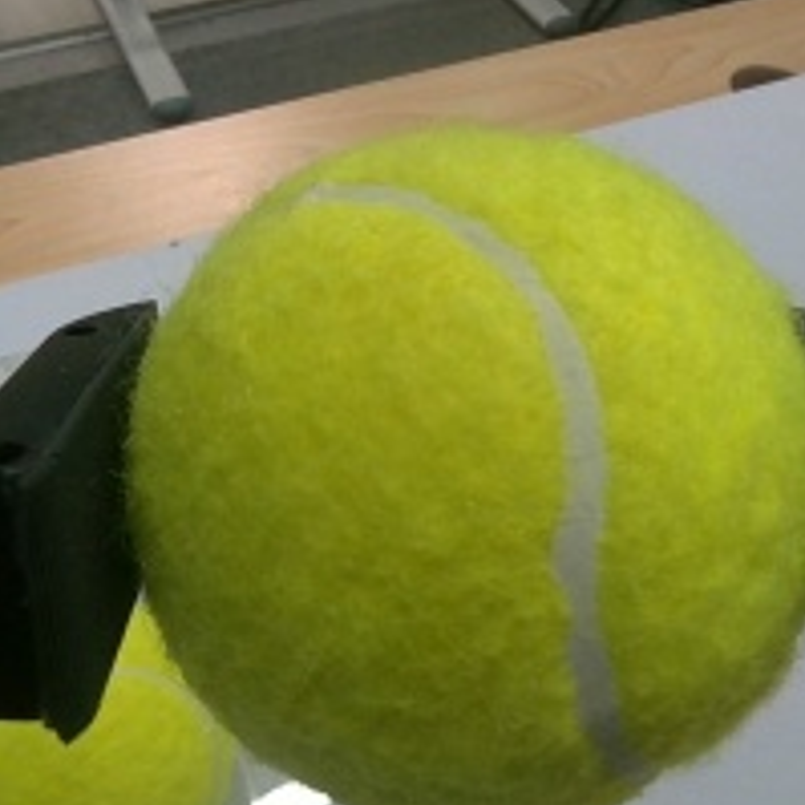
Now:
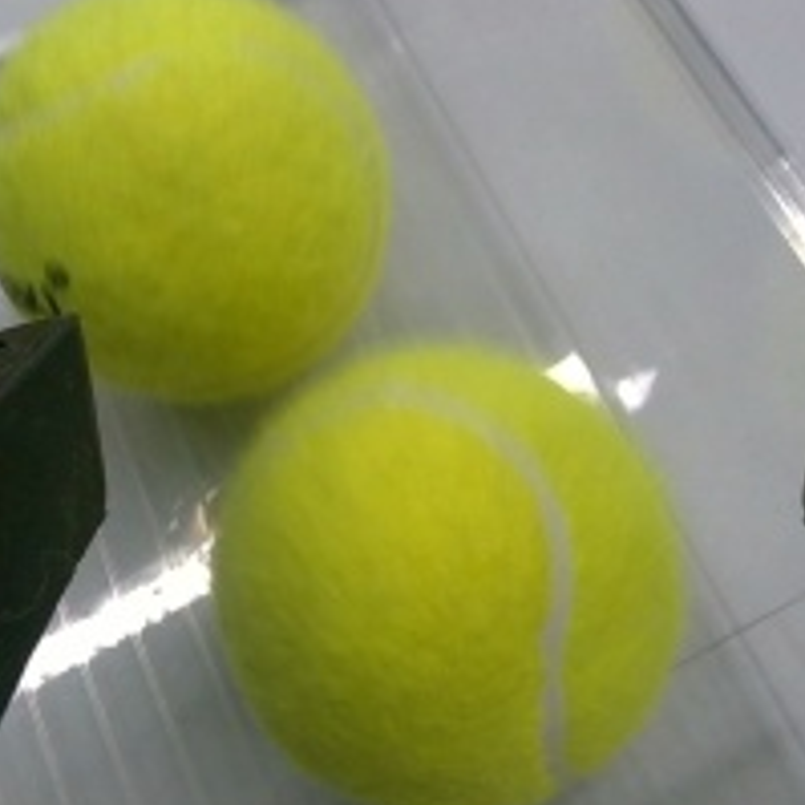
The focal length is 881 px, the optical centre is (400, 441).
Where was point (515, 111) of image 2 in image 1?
hidden
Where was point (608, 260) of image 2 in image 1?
hidden
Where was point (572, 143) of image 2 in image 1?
hidden
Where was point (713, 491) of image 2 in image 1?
out of view
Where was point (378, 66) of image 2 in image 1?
hidden
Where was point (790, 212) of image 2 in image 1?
hidden
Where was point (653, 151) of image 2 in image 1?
hidden
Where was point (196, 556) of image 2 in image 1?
out of view
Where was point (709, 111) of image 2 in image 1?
hidden
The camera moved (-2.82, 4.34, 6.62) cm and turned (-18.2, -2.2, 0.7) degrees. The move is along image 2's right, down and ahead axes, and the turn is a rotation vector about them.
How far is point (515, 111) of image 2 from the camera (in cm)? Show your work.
Same point in image 1: hidden, so can't triangulate
Depth by eye ≈ 19.9 cm
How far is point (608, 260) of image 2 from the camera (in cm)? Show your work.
Same point in image 1: hidden, so can't triangulate
Depth by eye ≈ 18.8 cm
